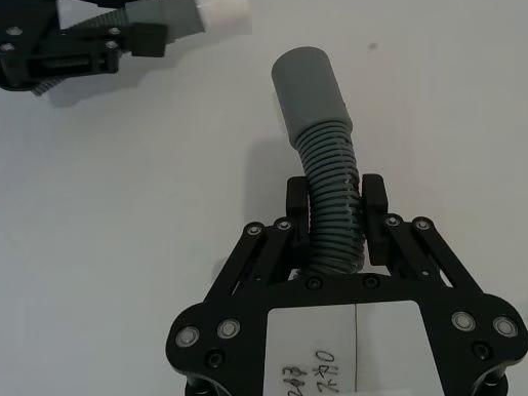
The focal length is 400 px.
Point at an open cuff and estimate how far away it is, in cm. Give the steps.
Pixel: (309, 94)
Opposite edges: (279, 103), (338, 85)
Size in pixels = √((338 - 279)² + (103 - 85)²) = 62 px
True size ≈ 2.8 cm
Depth = focal length · true size / size in pixels = 400 · 2.8 / 62 = 18.1 cm
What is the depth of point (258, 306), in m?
0.11
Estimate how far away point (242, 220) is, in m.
0.19
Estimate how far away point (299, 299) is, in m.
0.11
